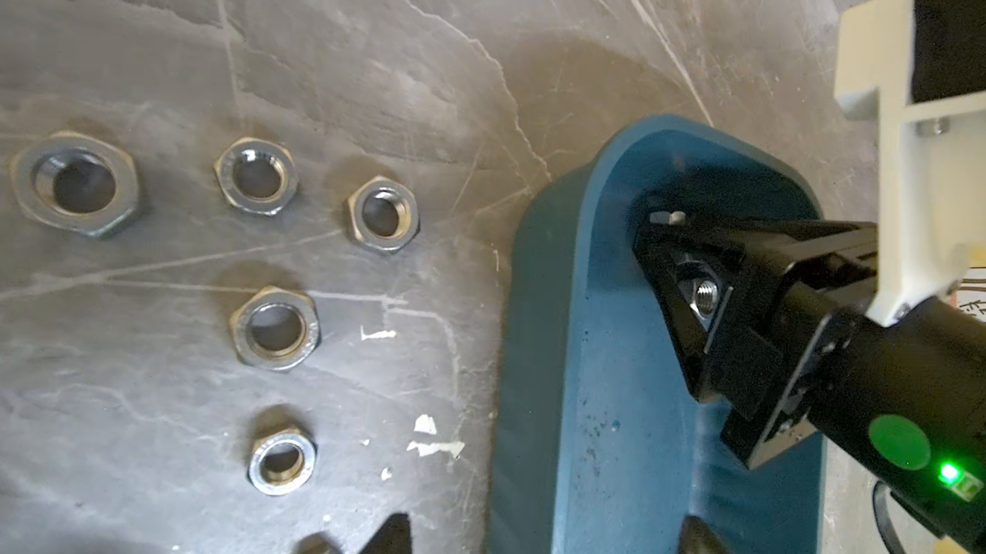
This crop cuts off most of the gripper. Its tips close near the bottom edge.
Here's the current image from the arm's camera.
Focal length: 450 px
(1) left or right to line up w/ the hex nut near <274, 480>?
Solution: I'd say left.
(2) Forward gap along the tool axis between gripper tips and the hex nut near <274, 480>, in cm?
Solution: I'd say 4.3 centimetres.
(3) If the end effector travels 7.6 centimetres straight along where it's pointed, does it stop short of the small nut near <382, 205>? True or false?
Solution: True.
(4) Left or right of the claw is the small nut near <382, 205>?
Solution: The small nut near <382, 205>? left.
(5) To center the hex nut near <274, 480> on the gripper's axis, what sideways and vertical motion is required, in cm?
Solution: Move 8.6 centimetres to the left and 3.2 centimetres down.
